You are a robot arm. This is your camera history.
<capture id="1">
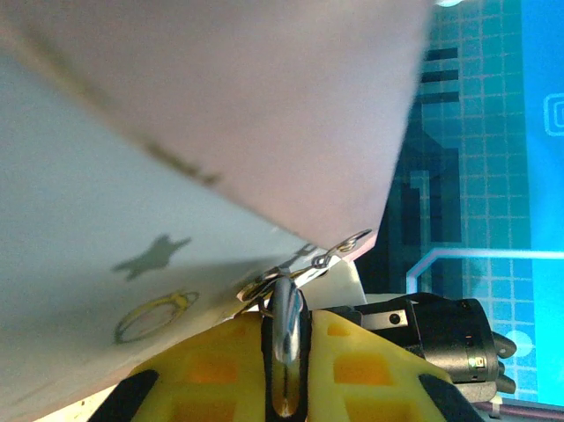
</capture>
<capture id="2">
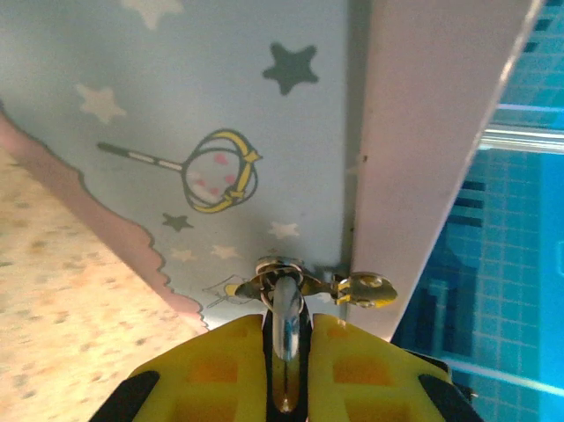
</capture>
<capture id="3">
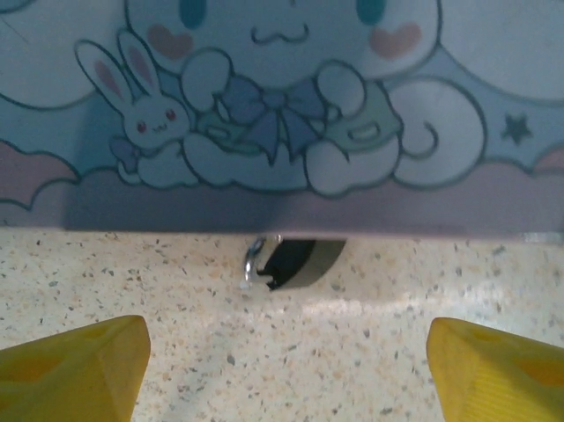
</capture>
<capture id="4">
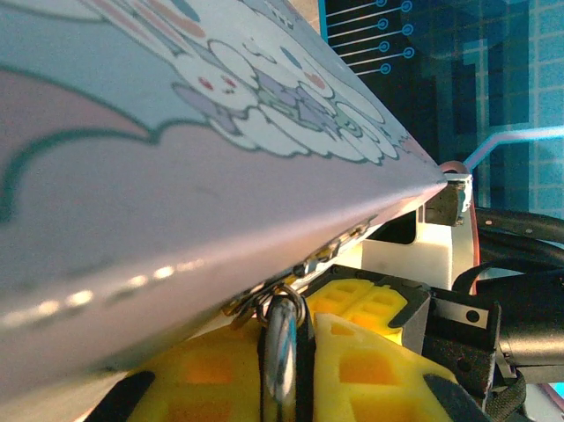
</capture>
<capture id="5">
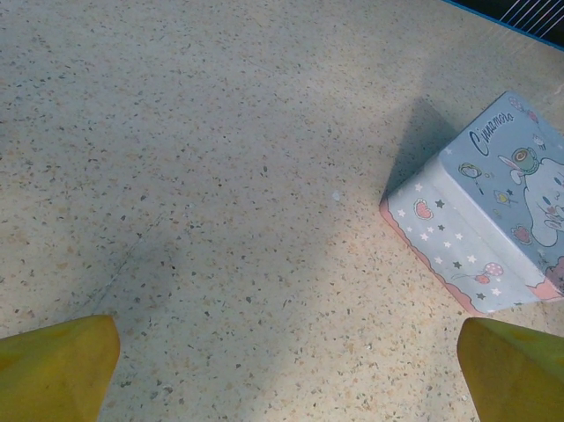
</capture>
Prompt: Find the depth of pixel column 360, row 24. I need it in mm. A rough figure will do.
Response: The distance between the lens and pixel column 360, row 24 is 432 millimetres.

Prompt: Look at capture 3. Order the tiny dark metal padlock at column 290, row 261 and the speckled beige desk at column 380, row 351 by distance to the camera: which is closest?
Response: Between the speckled beige desk at column 380, row 351 and the tiny dark metal padlock at column 290, row 261, the nearer to the camera turns out to be the tiny dark metal padlock.

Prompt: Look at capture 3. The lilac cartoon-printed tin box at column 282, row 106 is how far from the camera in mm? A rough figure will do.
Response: The camera depth at the lilac cartoon-printed tin box at column 282, row 106 is 67 millimetres.

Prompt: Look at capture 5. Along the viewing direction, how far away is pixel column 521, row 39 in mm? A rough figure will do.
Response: Pixel column 521, row 39 sits 605 millimetres from the camera.

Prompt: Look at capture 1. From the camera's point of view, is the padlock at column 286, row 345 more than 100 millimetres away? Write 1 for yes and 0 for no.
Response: 0

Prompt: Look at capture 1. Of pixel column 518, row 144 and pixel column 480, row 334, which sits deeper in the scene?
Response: Between pixel column 518, row 144 and pixel column 480, row 334, the greater distance from the camera belongs to pixel column 518, row 144.

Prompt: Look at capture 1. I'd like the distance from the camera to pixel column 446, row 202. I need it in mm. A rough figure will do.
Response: The distance from the camera to pixel column 446, row 202 comes out to 625 millimetres.

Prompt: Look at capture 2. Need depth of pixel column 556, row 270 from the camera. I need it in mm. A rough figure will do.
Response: The distance from the camera to pixel column 556, row 270 comes out to 658 millimetres.

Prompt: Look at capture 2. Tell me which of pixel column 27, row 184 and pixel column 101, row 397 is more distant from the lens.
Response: Depth comparison of pixel column 27, row 184 and pixel column 101, row 397: the farther is pixel column 101, row 397.

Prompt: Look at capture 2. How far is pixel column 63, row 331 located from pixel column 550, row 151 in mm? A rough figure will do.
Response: The straight-line distance between pixel column 63, row 331 and pixel column 550, row 151 is 921 millimetres.

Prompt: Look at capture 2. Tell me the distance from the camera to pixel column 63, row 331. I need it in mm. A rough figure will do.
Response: Pixel column 63, row 331 appears at a camera distance of 104 millimetres.

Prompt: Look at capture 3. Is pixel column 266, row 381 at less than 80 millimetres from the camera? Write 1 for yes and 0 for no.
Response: 0

